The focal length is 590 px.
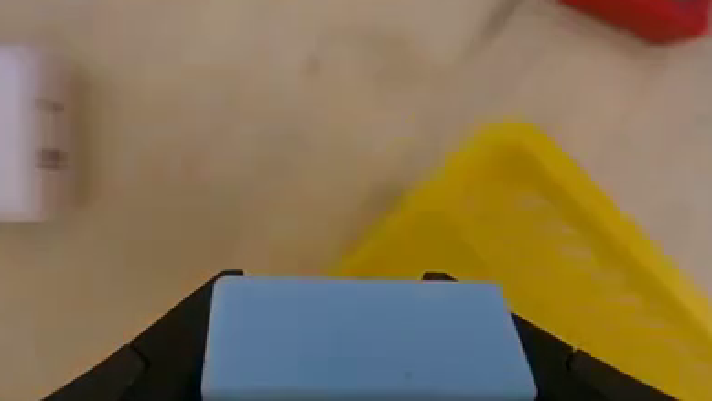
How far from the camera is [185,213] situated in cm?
15.7

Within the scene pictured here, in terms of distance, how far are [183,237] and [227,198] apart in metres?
0.016

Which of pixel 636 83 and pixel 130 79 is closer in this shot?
pixel 130 79

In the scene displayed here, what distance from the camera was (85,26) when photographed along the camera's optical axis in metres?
0.148

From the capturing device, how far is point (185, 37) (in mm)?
153

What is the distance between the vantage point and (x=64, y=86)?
14.3 cm

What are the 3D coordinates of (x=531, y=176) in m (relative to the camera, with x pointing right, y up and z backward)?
(0.047, 0.007, -0.170)

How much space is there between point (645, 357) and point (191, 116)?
145 mm

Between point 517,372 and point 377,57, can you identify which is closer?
point 517,372

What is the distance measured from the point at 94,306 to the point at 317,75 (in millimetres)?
88

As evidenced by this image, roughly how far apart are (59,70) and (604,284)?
0.158 m

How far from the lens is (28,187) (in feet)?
0.411

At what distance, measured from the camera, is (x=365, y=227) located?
16.5 centimetres

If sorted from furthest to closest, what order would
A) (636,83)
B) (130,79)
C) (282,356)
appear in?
(636,83)
(130,79)
(282,356)

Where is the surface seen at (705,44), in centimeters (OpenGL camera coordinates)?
(9.4, 4.3, -17.5)

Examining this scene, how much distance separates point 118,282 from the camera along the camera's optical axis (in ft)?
0.511

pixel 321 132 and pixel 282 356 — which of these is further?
pixel 321 132

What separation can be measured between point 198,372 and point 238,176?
97 millimetres

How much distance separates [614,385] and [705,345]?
0.440 feet

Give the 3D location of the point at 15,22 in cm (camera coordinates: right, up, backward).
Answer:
(-9.0, 4.7, -14.5)

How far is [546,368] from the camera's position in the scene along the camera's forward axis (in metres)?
0.073

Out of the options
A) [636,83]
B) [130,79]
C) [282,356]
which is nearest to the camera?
[282,356]

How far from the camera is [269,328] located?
6.3cm
